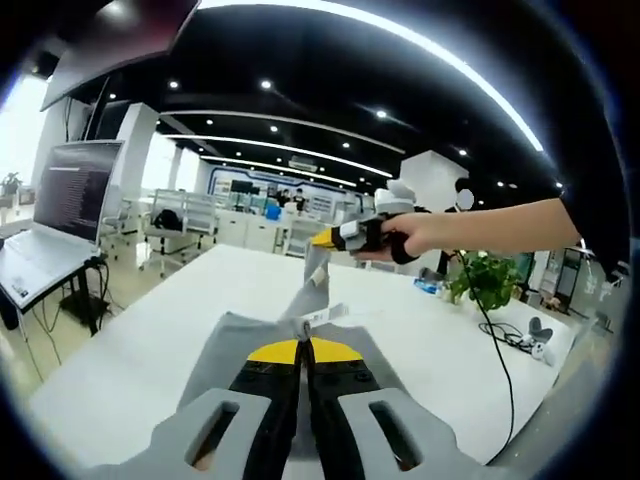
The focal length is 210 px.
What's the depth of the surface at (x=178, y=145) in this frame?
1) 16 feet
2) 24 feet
1) 16 feet
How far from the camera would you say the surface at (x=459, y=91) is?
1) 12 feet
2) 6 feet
2) 6 feet
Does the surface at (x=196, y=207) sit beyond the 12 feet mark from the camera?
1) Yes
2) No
2) No
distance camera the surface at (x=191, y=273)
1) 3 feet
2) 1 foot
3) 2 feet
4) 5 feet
3) 2 feet
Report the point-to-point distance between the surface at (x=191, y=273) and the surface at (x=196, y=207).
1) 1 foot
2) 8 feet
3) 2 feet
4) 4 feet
2) 8 feet
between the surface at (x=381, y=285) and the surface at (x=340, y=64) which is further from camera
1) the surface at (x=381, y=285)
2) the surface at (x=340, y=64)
2) the surface at (x=340, y=64)
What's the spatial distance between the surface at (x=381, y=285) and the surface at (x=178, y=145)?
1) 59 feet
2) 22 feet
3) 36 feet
2) 22 feet
